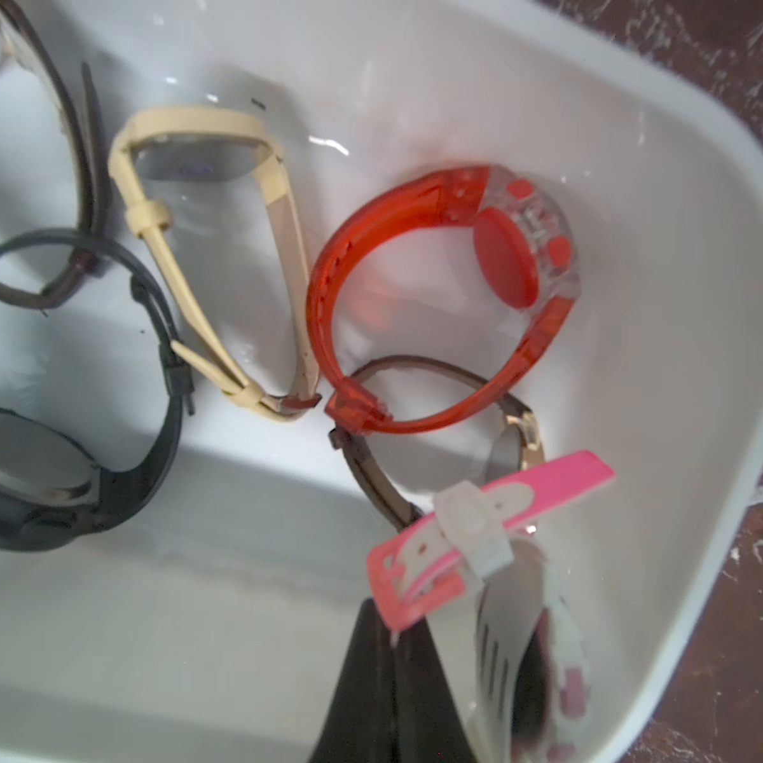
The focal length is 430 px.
**Question:** To drag the red watch @ [484, 197] away from the cream watch @ [196, 144], should I pull it leftward in the picture?
**Answer:** No

**Question:** To find the cream watch @ [196, 144] in a copy of this photo flipped top-to-bottom, should you look on the right or left?
**Answer:** Left

